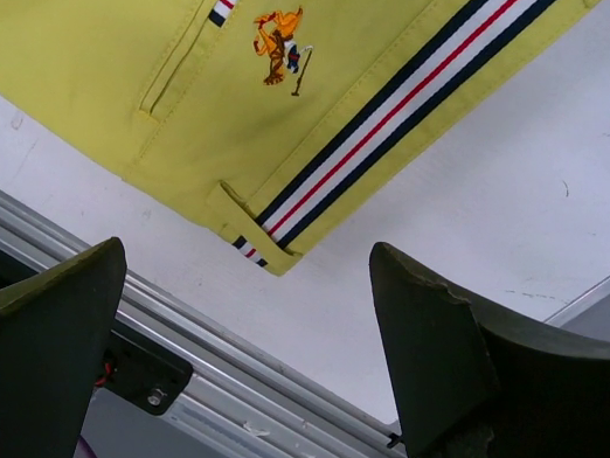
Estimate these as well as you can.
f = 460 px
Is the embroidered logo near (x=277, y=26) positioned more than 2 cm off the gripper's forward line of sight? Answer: Yes
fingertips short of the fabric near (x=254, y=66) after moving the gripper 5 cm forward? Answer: Yes
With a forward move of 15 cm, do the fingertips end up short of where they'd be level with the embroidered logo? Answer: No
